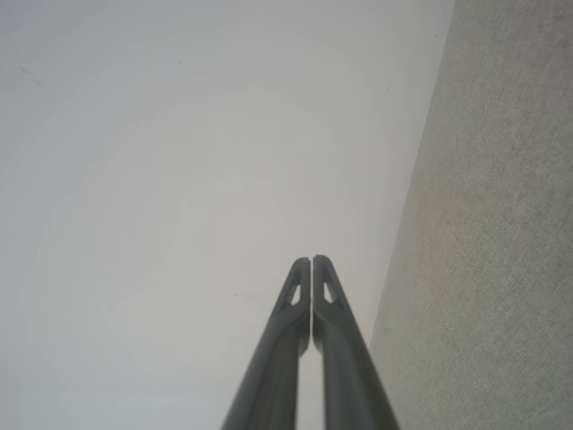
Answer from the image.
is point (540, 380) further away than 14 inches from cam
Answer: No
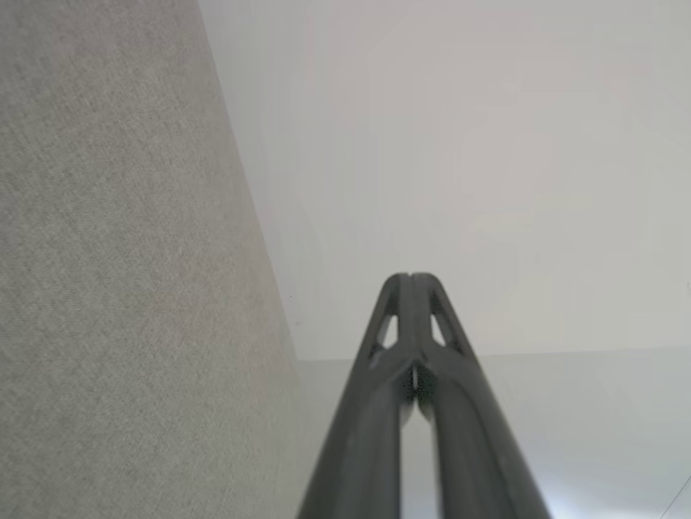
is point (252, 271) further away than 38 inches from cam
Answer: No
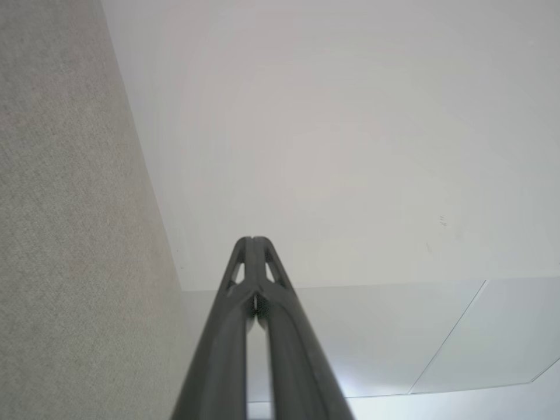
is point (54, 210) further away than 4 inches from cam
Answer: Yes
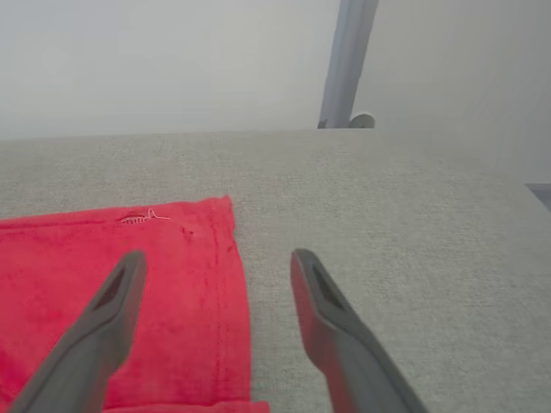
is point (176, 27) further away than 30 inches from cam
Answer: No
